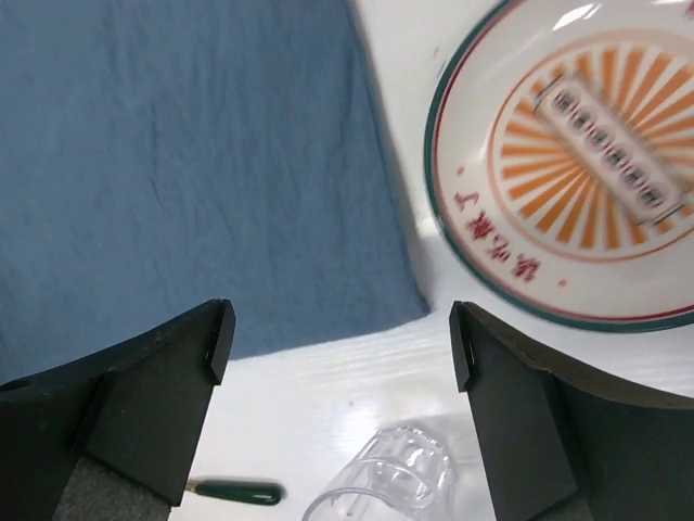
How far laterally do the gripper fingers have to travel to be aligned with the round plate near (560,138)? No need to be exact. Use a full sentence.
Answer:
The lateral offset of the round plate from the gripper fingertips is 0.12 meters to the right.
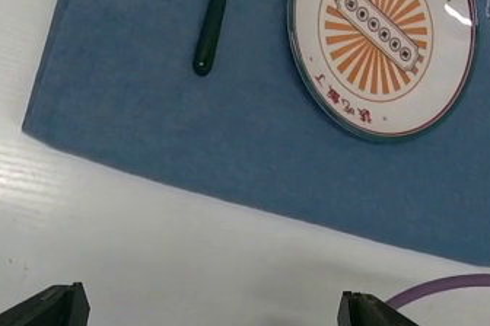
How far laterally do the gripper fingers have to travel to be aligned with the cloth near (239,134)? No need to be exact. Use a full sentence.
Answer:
The lateral offset of the cloth from the gripper fingertips is 0.01 meters to the right.
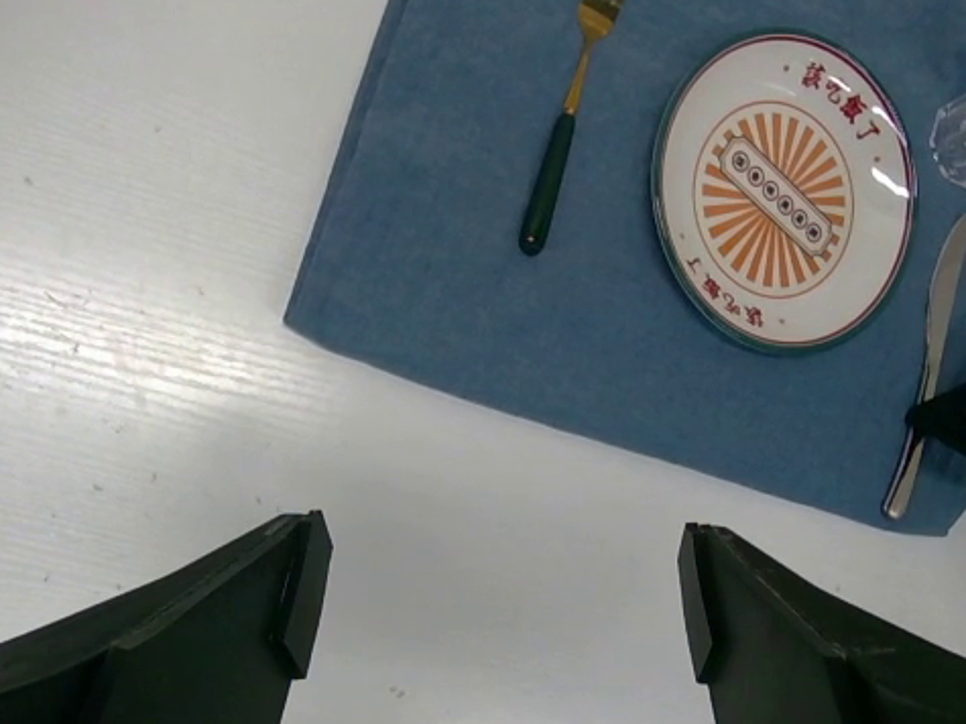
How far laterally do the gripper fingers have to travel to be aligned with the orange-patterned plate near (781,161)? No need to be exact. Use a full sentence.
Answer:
The lateral offset of the orange-patterned plate from the gripper fingertips is 0.16 meters to the right.
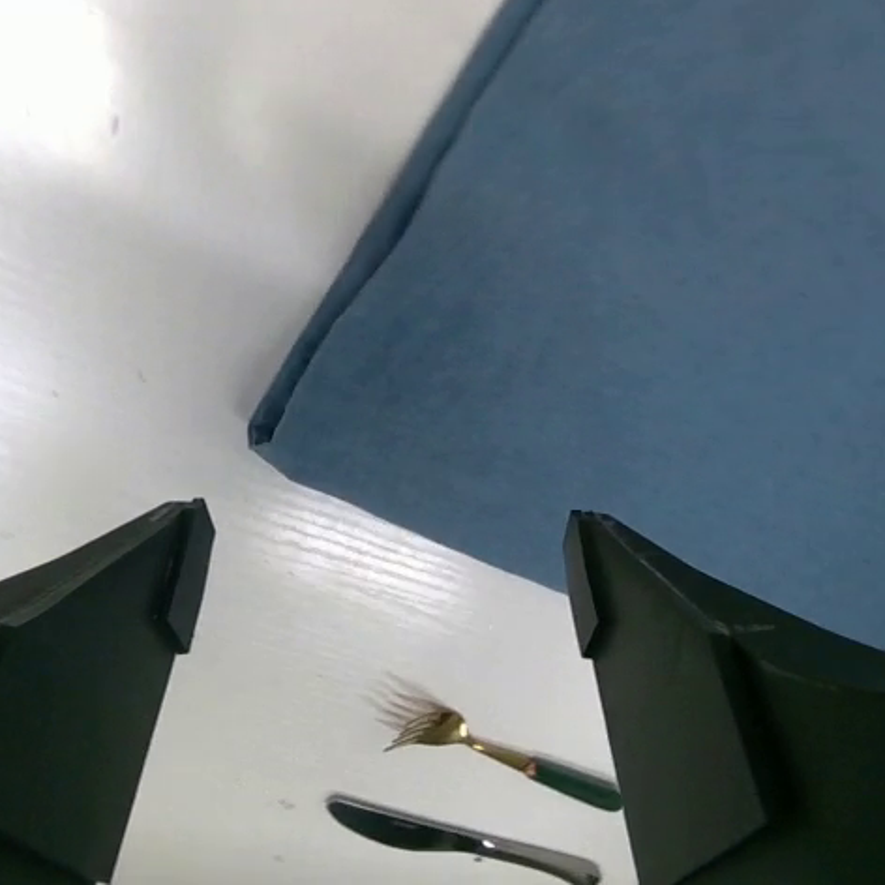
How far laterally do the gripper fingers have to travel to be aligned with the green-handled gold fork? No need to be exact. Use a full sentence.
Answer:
The lateral offset of the green-handled gold fork from the gripper fingertips is 0.01 meters to the right.
